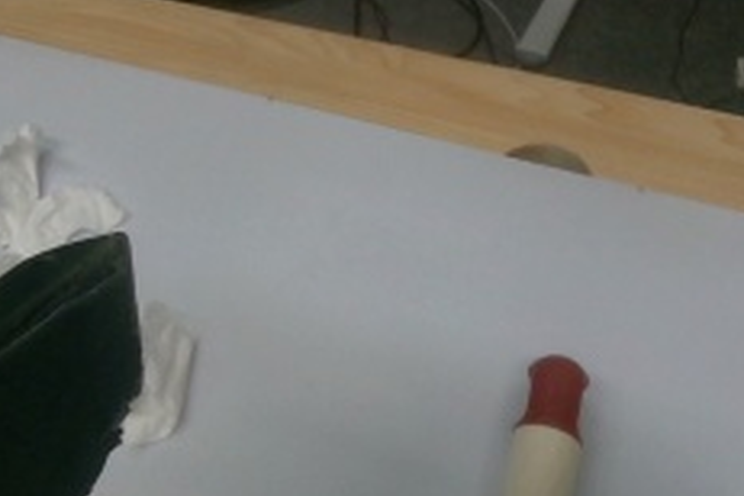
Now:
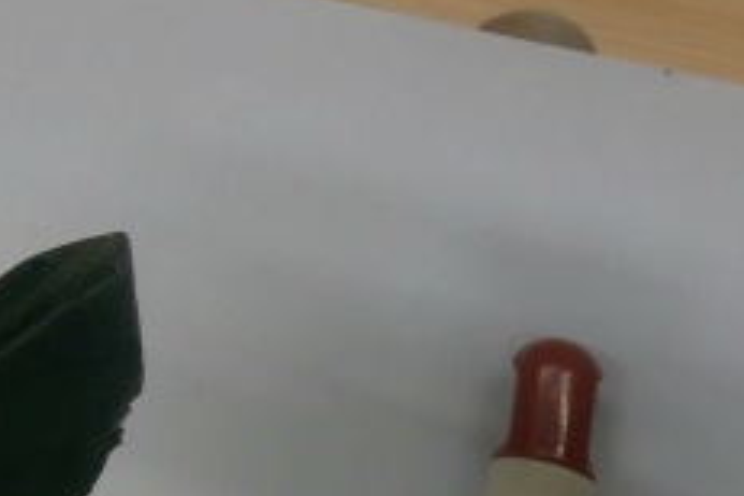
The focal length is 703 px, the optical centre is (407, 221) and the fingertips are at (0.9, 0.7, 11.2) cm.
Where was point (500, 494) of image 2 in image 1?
[519, 450]
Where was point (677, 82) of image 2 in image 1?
[650, 197]
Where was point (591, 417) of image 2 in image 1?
[580, 406]
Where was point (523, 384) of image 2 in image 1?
[535, 382]
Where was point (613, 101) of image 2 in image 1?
[602, 208]
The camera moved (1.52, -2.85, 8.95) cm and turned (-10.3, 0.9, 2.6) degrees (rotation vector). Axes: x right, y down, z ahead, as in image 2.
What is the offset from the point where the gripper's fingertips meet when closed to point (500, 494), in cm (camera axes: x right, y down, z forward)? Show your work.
Same point in image 1: (519, 450)
Lens distortion: small
With the camera's turn undone = (519, 450) rotated by (10.3, -0.9, -2.6) degrees = (510, 311)
Shift in y = 311 - 494 = -183 px
Pixels from centre = 311 - 221 = 90 px
Depth = (focal length × move down - pixels from centre × move ahead) / shift = (703 × (-2.85) - 90 × 8.95) / (-183) = (-2003.55 - 805.5) / (-183) = -2809.05 / (-183) = 15.4 cm
Right of the camera = (x - centre x) × depth / focal length = (500 - 407) × 15.4 / 703 = 2.0 cm
Down from the camera = (y - centre y) × depth / focal length = (494 - 221) × 15.4 / 703 = 6.0 cm
Offset = (right, down, depth) - fingertips = (2.0, 6.0, 15.4) - (0.9, 0.7, 11.2) = (1.1, 5.3, 4.2) cm
Is that point where the fingertips would close? no
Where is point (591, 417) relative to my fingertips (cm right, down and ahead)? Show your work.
Same point in image 1: (580, 406)
Lens distortion: small
With the camera's turn undone = (580, 406) rotated by (10.3, -0.9, -2.6) degrees = (569, 268)
Shift in y = 268 - 417 = -149 px
Pixels from centre = 268 - 221 = 47 px
Depth = (focal length × move down - pixels from centre × move ahead) / shift = (703 × (-2.85) - 47 × 8.95) / (-149) = (-2003.55 - 420.65) / (-149) = -2424.2 / (-149) = 16.3 cm
Right of the camera = (x - centre x) × depth / focal length = (591 - 407) × 16.3 / 703 = 4.3 cm
Down from the camera = (y - centre y) × depth / focal length = (417 - 221) × 16.3 / 703 = 4.5 cm
Offset = (right, down, depth) - fingertips = (4.3, 4.5, 16.3) - (0.9, 0.7, 11.2) = (3.4, 3.8, 5.1) cm
Is that point where the fingertips would close? no
